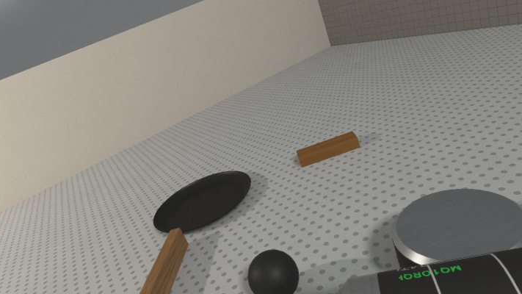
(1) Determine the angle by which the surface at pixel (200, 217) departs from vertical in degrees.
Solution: 90
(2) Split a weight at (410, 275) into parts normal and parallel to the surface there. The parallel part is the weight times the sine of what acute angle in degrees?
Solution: 16
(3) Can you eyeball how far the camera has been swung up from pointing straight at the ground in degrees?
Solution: 70
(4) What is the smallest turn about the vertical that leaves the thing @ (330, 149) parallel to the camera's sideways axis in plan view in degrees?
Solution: 2
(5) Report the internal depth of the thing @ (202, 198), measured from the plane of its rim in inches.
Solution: 0.3
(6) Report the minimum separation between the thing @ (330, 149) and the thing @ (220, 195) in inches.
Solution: 2.6
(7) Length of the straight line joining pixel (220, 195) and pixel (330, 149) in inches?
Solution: 6.1
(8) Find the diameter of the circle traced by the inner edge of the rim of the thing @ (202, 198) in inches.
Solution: 5.3
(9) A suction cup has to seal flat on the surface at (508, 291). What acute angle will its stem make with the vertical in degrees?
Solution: 14
